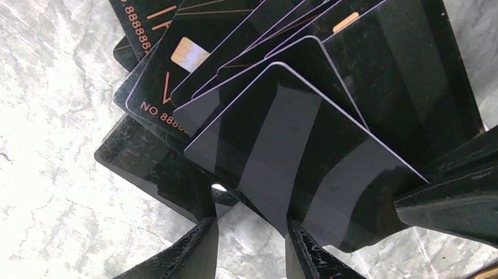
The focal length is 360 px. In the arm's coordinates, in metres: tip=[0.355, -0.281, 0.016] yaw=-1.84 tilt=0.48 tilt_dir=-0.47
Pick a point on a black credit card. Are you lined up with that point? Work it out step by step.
Black credit card: at (287, 148)
Spot straight below the gripper: (249, 220)
Error right in the picture: about 0.012 m
Error up in the picture: about 0.038 m
Picture right, in the arm's axes = (cos(yaw), sin(yaw)) = (cos(-1.84), sin(-1.84)) = (-0.266, -0.964)
Picture up, in the arm's axes = (-sin(yaw), cos(yaw)) = (0.964, -0.266)
Move = error right * picture right + error up * picture up = 0.012 * (-0.266, -0.964) + 0.038 * (0.964, -0.266) = (0.033, -0.022) m
New position = tip + move = (0.355, -0.281) + (0.033, -0.022) = (0.388, -0.303) m
Distance to move = sqrt(0.033^2 + (-0.022)^2) = 0.040 m
Lined up (within 0.02 m)? 0.040 >= 0.02, so no
